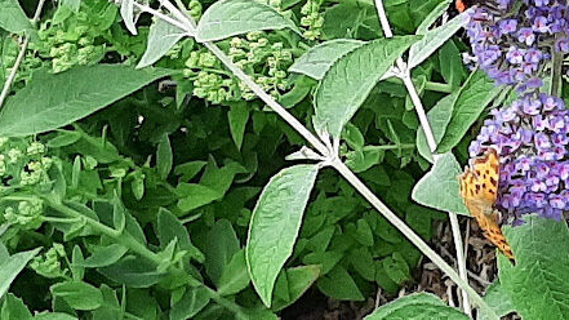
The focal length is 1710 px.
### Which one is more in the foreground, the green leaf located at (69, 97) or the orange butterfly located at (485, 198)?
orange butterfly

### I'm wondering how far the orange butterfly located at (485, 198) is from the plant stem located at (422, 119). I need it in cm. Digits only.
10.4

